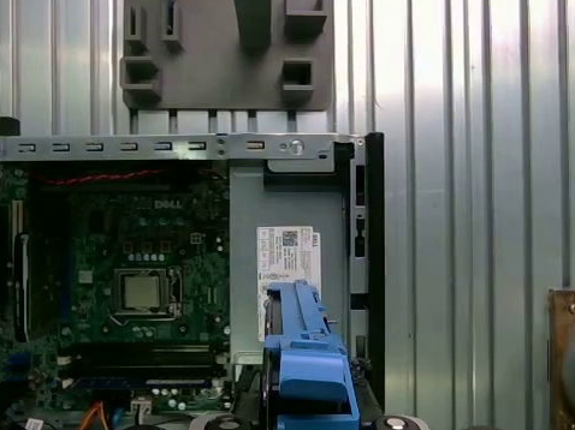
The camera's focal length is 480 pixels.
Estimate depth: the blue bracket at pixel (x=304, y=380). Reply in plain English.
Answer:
The camera is 0.115 metres from the blue bracket at pixel (x=304, y=380).
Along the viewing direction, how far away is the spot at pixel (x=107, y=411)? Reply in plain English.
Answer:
Around 0.433 metres.
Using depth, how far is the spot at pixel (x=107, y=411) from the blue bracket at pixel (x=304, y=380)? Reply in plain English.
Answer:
Roughly 0.387 metres in a straight line.
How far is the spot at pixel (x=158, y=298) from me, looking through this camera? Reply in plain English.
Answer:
The camera is 0.454 metres from the spot at pixel (x=158, y=298).
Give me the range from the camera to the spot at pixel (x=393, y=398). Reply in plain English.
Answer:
Somewhere near 0.485 metres.
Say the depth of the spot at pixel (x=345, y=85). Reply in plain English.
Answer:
Somewhere near 0.477 metres.
